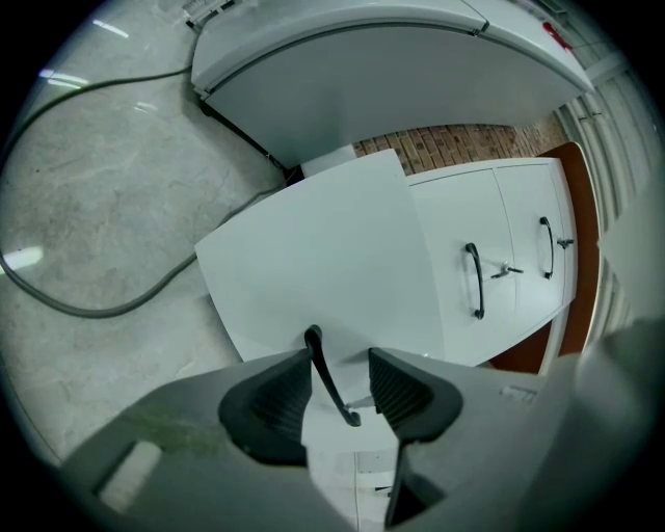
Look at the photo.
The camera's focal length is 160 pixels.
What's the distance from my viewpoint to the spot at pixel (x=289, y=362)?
About 8.3 centimeters.
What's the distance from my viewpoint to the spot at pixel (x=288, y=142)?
About 44.4 centimeters.
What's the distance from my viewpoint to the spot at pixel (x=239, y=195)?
About 31.6 centimeters.
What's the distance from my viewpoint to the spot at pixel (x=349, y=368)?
About 11.7 centimeters.
